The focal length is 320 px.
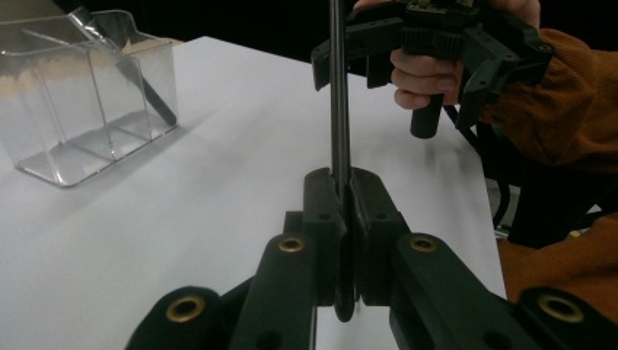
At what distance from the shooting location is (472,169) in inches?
13.99

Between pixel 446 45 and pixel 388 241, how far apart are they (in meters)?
0.185

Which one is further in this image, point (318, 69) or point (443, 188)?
point (443, 188)

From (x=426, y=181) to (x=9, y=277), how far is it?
1.068 ft

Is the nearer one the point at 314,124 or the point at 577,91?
the point at 577,91

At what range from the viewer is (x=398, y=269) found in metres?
0.070

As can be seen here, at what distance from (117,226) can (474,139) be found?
0.389 metres

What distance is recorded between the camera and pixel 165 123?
0.309 m

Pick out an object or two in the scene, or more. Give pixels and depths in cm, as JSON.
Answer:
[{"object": "box", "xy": [88, 94], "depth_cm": 22.3}]

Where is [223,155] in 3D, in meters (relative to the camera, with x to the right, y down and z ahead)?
(-0.082, -0.019, 0.303)

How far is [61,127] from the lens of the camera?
8.50 inches

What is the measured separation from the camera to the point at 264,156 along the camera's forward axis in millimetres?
311

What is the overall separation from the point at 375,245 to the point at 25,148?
0.265 meters

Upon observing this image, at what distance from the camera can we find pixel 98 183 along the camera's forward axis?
0.813 feet

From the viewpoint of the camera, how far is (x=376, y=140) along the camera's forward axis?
374mm

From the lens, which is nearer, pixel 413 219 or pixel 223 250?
pixel 223 250

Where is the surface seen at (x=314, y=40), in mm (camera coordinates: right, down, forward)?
(12, -354, 824)

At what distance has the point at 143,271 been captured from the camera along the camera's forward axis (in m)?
0.193
